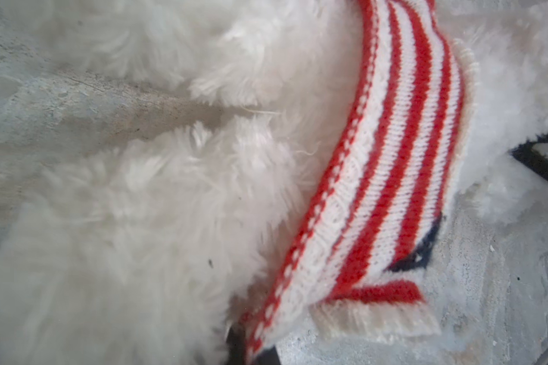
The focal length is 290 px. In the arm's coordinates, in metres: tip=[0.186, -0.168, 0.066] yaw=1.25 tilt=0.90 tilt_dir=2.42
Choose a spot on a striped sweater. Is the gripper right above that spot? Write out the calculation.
Striped sweater: pixel (413, 146)
Where the gripper would land: (190, 318)
Gap right in the picture ≈ 0.052 m
Gap up in the picture ≈ 0.059 m
Picture right, in the arm's axes = (cos(yaw), sin(yaw)) = (cos(1.25), sin(1.25)) = (0.315, 0.949)
Picture up, in the arm's axes = (-sin(yaw), cos(yaw)) = (-0.949, 0.315)
Move = gap right · picture right + gap up · picture up = 0.052 · (0.315, 0.949) + 0.059 · (-0.949, 0.315) = (-0.040, 0.068) m
Goal = tip + move = (0.186, -0.168) + (-0.040, 0.068) = (0.146, -0.100) m
Distance to move = √((-0.040)² + 0.068²) = 0.079 m
Lined up (within 0.02 m)? 0.079 ≥ 0.02, so no
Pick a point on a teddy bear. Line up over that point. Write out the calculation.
Teddy bear: pixel (372, 155)
Where the gripper would land: (190, 318)
Gap right in the picture ≈ 0.032 m
Gap up in the picture ≈ 0.054 m
Picture right, in the arm's axes = (cos(yaw), sin(yaw)) = (cos(1.25), sin(1.25)) = (0.315, 0.949)
Picture up, in the arm's axes = (-sin(yaw), cos(yaw)) = (-0.949, 0.315)
Move = gap right · picture right + gap up · picture up = 0.032 · (0.315, 0.949) + 0.054 · (-0.949, 0.315) = (-0.041, 0.047) m
Goal = tip + move = (0.186, -0.168) + (-0.041, 0.047) = (0.145, -0.121) m
Distance to move = √((-0.041)² + 0.047²) = 0.062 m
Lined up before the move (within 0.02 m)? 0.062 ≥ 0.02, so no
